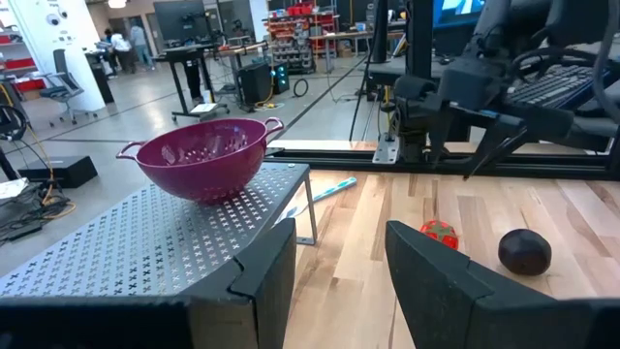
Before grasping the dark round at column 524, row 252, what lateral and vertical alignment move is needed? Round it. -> right: 25 cm / down: 16 cm
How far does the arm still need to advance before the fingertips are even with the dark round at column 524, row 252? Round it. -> 23 cm
